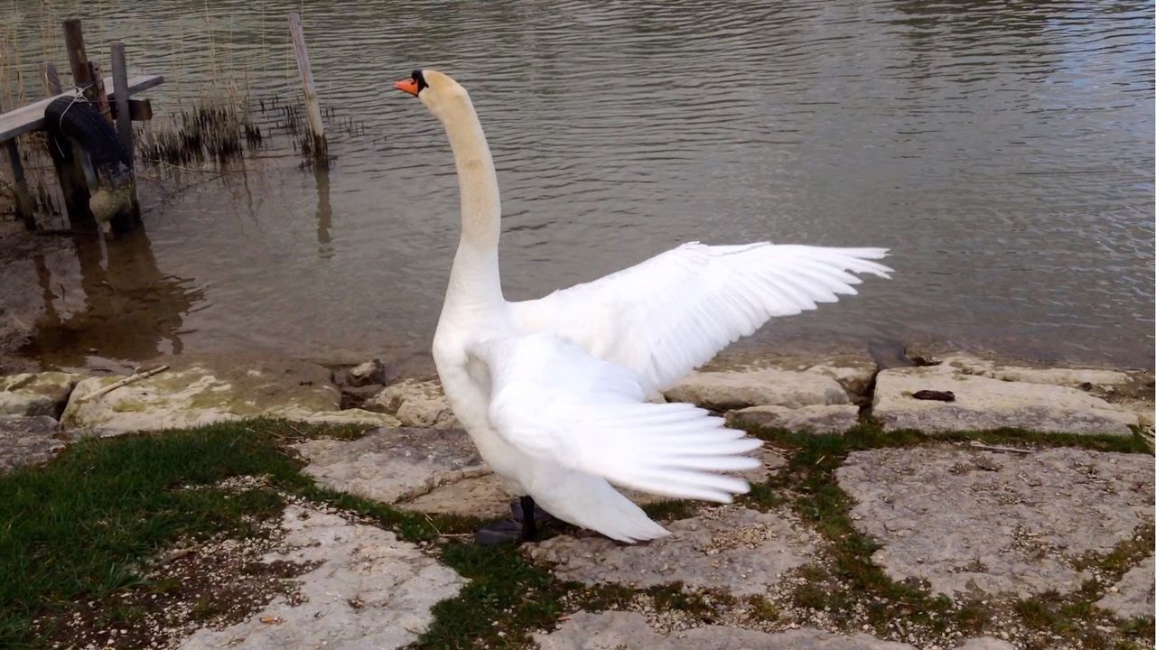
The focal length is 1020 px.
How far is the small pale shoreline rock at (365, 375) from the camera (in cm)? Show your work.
Opposite edges: (346, 375), (385, 371)
True size: about 33.2 cm
Size in pixels = sqrt((385 - 346)^2 + (375 - 371)^2) = 39 px
Distance from the camera = focal length * true size / size in pixels = 1020 * 33.2 / 39 = 868.3 cm
